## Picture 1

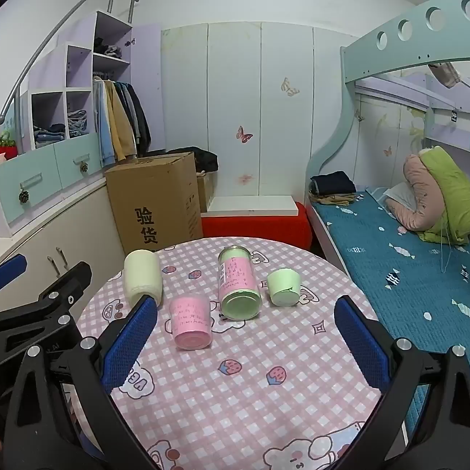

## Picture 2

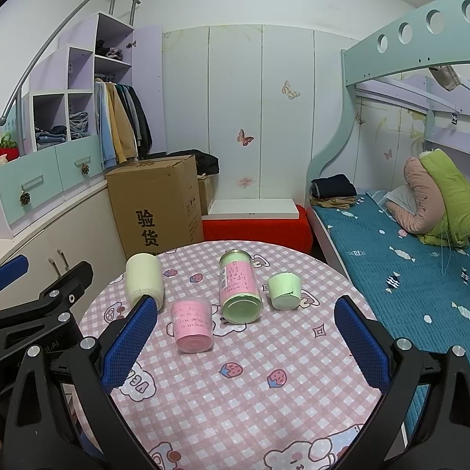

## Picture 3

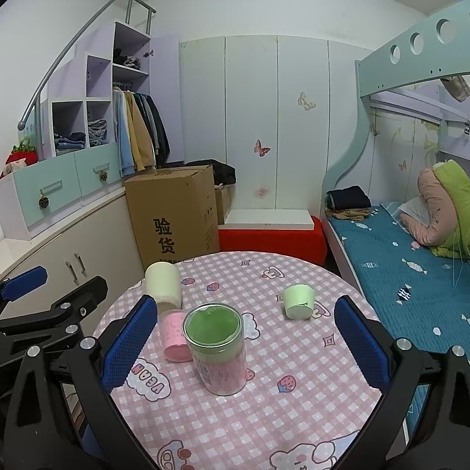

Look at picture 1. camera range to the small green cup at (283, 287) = 352 mm
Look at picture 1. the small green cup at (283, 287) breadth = 55 mm
